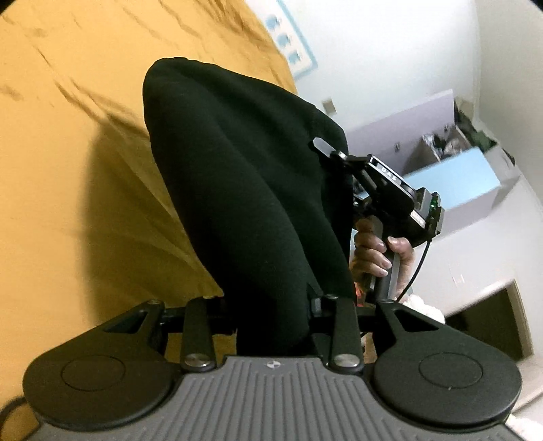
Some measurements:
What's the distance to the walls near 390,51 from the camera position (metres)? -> 1.619 metres.
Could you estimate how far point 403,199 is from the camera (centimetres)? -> 31.8 centimetres.
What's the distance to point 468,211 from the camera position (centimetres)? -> 162.8 centimetres.
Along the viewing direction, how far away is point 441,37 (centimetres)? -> 140.6 centimetres.
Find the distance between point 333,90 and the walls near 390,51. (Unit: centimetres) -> 65.3 centimetres.
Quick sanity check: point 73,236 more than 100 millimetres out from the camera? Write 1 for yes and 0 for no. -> 1
